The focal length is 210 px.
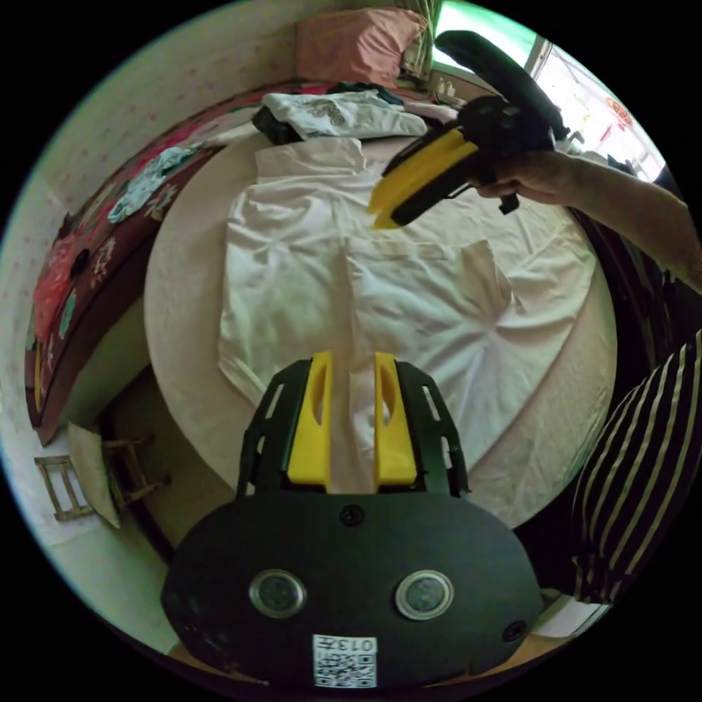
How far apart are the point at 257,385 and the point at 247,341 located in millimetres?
41

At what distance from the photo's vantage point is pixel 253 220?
19.6 centimetres

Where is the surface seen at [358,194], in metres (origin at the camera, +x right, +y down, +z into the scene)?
(0.006, -0.211, 0.222)

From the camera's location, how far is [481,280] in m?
0.21

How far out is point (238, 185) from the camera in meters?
0.22

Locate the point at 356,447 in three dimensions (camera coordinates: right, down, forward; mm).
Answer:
(2, 80, 167)

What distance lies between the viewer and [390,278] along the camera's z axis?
0.20 meters

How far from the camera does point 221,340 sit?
6.62 inches

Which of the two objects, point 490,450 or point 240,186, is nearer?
point 490,450

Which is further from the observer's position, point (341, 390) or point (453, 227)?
point (453, 227)

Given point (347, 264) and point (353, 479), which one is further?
point (347, 264)

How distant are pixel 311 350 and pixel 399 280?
0.371 ft

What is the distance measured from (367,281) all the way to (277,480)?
0.607 ft

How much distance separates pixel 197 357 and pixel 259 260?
12.1 cm

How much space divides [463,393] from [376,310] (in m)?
0.12

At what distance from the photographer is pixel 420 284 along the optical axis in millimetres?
201

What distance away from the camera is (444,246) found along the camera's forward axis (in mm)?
215

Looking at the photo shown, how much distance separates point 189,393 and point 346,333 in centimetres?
17.4

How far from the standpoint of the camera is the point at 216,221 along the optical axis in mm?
207

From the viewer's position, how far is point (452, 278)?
0.675 feet

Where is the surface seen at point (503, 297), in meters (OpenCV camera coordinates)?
(0.176, -0.068, 0.200)
